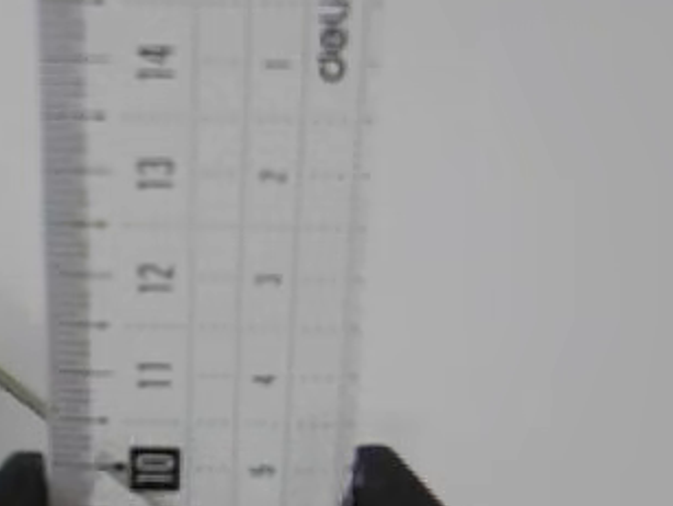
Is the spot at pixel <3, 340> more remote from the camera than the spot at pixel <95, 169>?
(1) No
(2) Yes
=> 2
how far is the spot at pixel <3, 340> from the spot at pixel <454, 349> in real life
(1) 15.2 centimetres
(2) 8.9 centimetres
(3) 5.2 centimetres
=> 1
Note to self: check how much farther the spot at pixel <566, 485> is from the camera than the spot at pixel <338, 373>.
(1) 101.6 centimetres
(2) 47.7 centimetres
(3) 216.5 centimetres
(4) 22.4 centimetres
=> 4
